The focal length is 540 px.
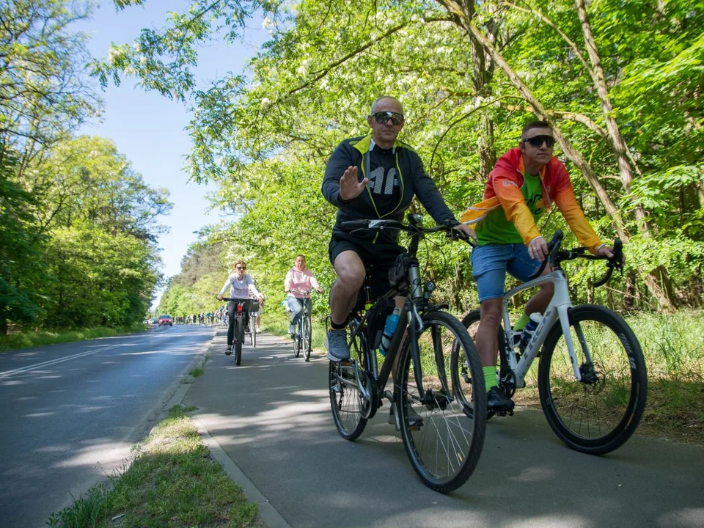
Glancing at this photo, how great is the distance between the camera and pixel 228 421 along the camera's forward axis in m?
4.67

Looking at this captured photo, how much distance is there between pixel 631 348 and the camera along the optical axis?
2.91m

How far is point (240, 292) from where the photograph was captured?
10.6 m

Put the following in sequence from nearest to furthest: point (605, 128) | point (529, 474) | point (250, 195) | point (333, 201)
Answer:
point (529, 474), point (333, 201), point (605, 128), point (250, 195)

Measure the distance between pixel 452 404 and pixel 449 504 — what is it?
521mm

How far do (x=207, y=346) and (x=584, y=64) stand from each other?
11.9 meters

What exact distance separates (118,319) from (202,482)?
42796mm

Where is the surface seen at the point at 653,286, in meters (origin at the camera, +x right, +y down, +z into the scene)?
(4.36, 0.32, 7.70)

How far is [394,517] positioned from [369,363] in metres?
1.25

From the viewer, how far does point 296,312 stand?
36.2ft

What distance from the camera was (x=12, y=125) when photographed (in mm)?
17937

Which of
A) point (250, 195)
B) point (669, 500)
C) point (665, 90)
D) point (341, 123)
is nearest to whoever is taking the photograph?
point (669, 500)

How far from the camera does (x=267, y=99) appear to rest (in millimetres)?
9989

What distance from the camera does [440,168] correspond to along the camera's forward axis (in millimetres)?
10916

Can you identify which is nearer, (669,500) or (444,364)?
(669,500)

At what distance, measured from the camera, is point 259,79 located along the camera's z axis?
10.6 metres

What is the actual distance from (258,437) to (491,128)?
772 centimetres

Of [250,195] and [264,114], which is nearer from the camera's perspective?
[264,114]

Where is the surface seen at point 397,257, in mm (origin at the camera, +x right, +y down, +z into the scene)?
(285, -39, 3331)

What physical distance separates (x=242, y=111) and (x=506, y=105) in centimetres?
486

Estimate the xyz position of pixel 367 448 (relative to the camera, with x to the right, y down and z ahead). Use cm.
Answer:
(11, 126, 365)

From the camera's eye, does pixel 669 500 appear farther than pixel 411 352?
No

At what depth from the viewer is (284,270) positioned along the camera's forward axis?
58.5ft
